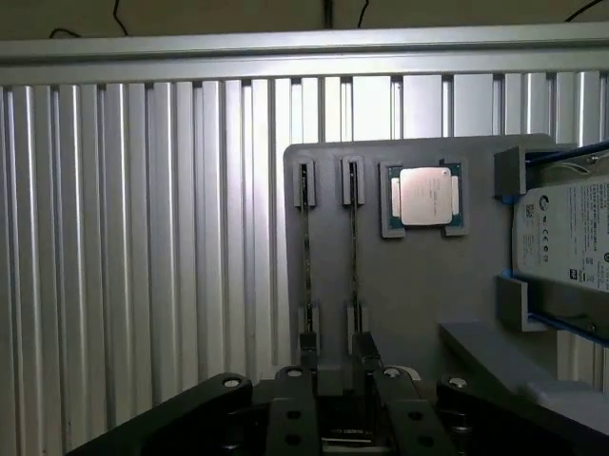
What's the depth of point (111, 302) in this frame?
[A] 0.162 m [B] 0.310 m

[B]

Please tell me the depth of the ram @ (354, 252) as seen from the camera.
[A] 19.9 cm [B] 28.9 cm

[B]

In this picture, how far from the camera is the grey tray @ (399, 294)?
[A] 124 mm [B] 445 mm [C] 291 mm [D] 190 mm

[C]

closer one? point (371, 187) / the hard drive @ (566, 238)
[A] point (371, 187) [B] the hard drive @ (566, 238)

[B]

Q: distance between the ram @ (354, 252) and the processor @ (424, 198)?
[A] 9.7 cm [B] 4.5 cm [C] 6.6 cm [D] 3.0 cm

[C]

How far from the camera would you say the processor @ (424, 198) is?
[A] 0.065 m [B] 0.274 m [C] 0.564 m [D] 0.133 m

[B]

